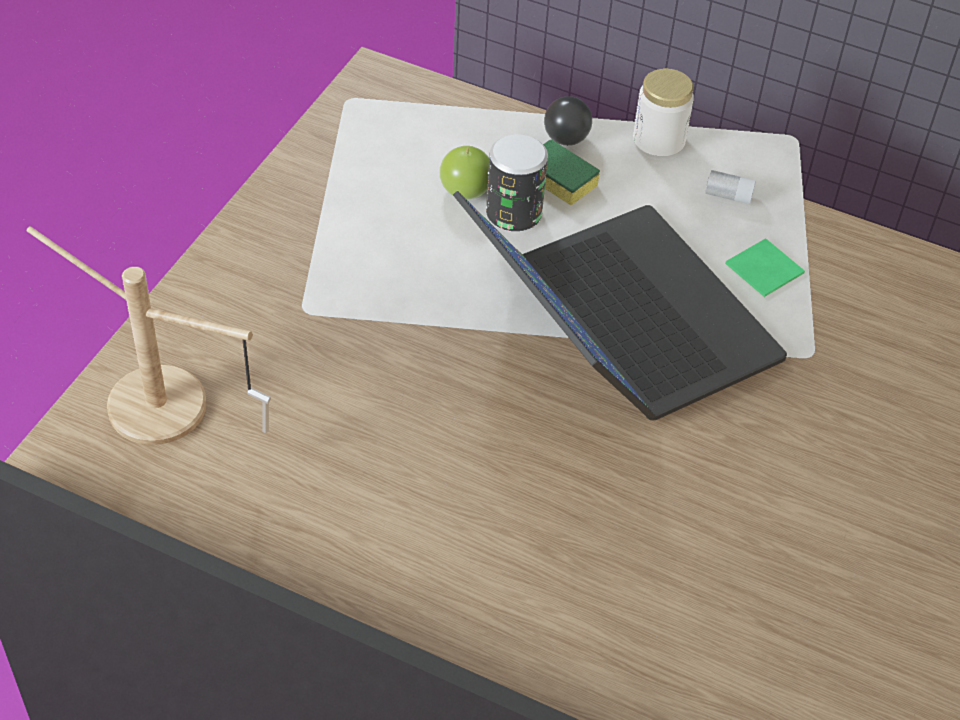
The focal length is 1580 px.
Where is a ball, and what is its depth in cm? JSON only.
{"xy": [568, 120], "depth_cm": 212.3}
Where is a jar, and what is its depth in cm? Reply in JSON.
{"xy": [663, 112], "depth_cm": 210.1}
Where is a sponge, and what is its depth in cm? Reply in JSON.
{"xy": [568, 174], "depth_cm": 209.3}
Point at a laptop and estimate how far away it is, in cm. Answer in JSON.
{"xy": [642, 309], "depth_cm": 196.3}
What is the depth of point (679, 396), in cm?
187.5
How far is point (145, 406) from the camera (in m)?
1.829
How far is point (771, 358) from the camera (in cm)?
192.0
